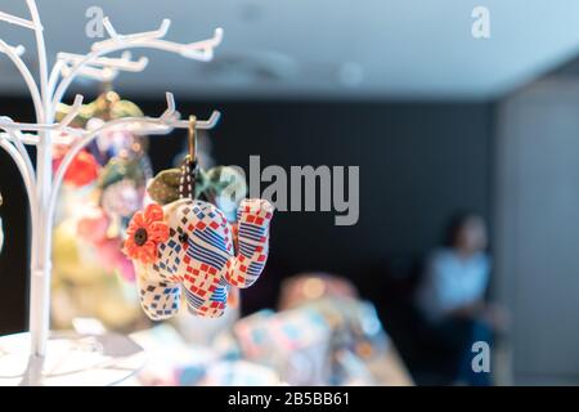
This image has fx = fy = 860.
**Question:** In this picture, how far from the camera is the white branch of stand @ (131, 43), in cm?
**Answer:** 51.2 cm.

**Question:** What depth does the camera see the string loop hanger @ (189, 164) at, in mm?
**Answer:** It's about 509 mm away.

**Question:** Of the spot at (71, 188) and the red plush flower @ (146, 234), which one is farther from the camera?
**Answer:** Probably the spot at (71, 188).

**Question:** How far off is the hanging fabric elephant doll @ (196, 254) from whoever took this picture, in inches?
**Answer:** Maybe 19.0 in.

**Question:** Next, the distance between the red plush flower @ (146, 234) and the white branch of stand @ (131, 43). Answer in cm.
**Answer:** Roughly 11.6 cm.

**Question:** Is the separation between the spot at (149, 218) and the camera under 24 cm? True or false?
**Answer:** False.

